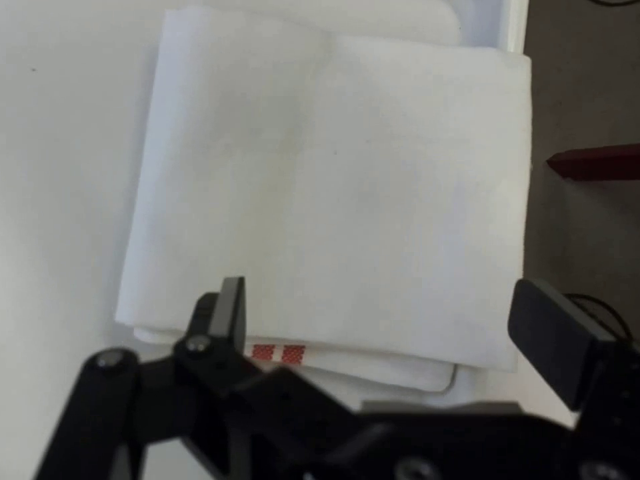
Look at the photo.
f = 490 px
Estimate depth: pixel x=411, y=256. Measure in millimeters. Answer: 228 millimeters.
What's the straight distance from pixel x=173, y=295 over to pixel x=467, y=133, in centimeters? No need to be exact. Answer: 15 centimeters.
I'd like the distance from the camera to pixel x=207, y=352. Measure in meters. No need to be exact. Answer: 0.11 meters.
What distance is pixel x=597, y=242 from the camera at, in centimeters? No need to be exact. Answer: 111 centimeters.
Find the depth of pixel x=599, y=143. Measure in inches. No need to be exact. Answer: 45 inches.
